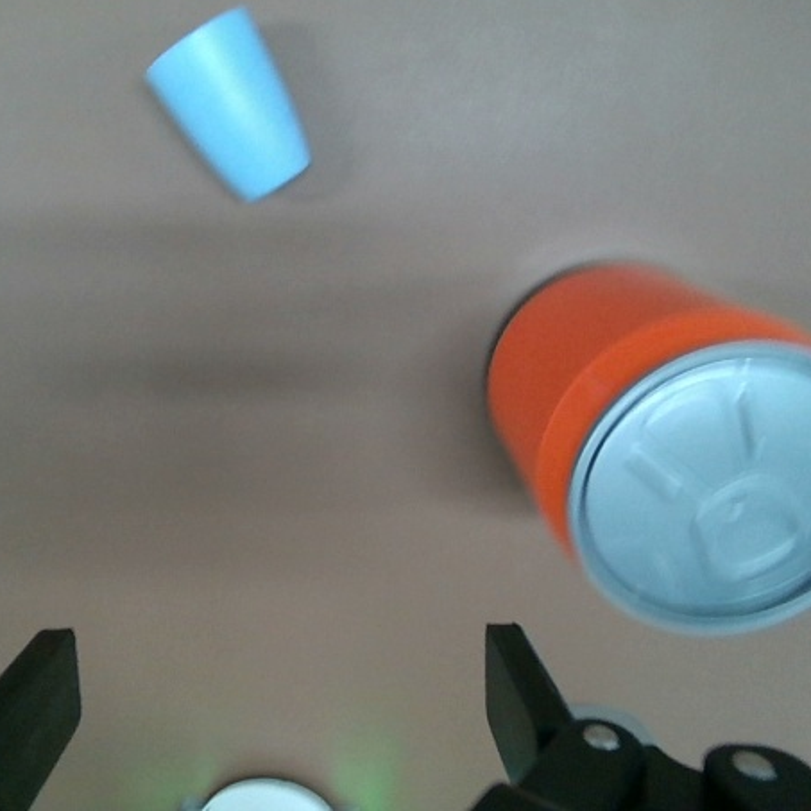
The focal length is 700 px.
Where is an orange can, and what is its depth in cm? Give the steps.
Pixel: (691, 443)
Edge pixels: (573, 552), (798, 327)
Size in the image = √((798 - 573)² + (552 - 327)²) = 318 px
Physical size ≈ 16.2 cm
Distance from the camera = focal length · physical size / size in the image = 700 · 16.2 / 318 = 35.7 cm
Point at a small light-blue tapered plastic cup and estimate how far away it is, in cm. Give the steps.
Pixel: (219, 85)
Edge pixels: (189, 34), (287, 181)
Size in the image = √((287 - 189)² + (181 - 34)²) = 177 px
Physical size ≈ 10.6 cm
Distance from the camera = focal length · physical size / size in the image = 700 · 10.6 / 177 = 41.9 cm
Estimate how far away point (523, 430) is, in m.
0.44
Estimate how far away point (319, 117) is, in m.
0.50
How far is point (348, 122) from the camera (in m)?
0.50
